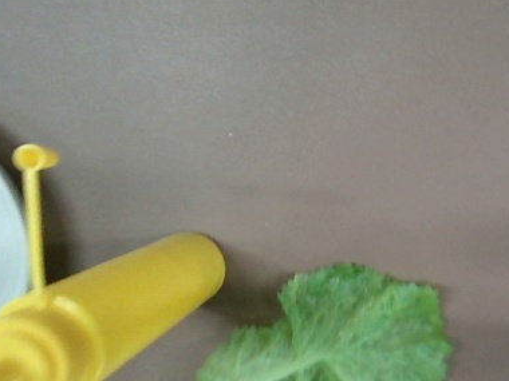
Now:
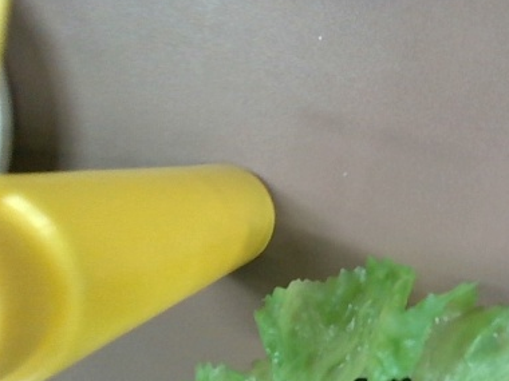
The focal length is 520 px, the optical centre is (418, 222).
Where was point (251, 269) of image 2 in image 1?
[215, 299]
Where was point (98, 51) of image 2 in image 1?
[79, 169]
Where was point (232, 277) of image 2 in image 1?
[203, 307]
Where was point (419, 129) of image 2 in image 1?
[312, 184]
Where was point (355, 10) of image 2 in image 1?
[251, 110]
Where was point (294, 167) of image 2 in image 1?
[230, 225]
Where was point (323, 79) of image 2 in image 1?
[238, 161]
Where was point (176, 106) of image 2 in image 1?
[141, 197]
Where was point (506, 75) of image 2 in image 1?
[364, 136]
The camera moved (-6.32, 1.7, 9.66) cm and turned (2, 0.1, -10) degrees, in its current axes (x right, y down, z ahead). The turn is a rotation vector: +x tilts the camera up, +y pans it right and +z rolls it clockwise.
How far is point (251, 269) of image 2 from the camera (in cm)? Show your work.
Same point in image 1: (215, 299)
Lens distortion: small
Without the rotation = (215, 299) rotated by (-2, -0.1, 10) degrees = (201, 281)
Parallax in x = 201 − 251 = -50 px
Pixels from centre = 201 − 418 = -217 px
Depth = (focal length × move right − pixels from centre × move ahead) ÷ parallax = (520 × (-6.32) − (-217) × 9.66) ÷ (-50) = (-3286.4 − (-2096.22)) ÷ (-50) = -1190.18 ÷ (-50) = 23.8 cm
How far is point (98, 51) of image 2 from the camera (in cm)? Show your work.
Same point in image 1: (79, 169)
Lens distortion: small
Without the rotation = (79, 169) rotated by (-2, -0.1, 10) degrees = (92, 129)
Parallax in y = 129 − 51 = 78 px
Pixels from centre = 129 − 222 = -93 px
Depth = (focal length × move down − pixels from centre × move ahead) ÷ parallax = (520 × 1.7 − (-93) × 9.66) ÷ 78 = (884 − (-898.38)) ÷ 78 = 1782.38 ÷ 78 = 22.9 cm
